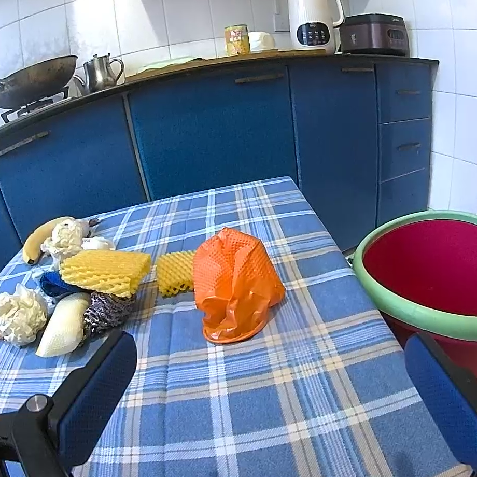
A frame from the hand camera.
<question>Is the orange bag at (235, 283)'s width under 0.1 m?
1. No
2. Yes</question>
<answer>2.</answer>
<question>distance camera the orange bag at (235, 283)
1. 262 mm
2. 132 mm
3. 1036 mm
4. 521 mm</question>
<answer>1.</answer>
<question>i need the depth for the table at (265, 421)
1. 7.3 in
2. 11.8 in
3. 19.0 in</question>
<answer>1.</answer>
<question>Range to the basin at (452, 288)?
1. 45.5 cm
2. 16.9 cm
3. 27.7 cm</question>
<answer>1.</answer>
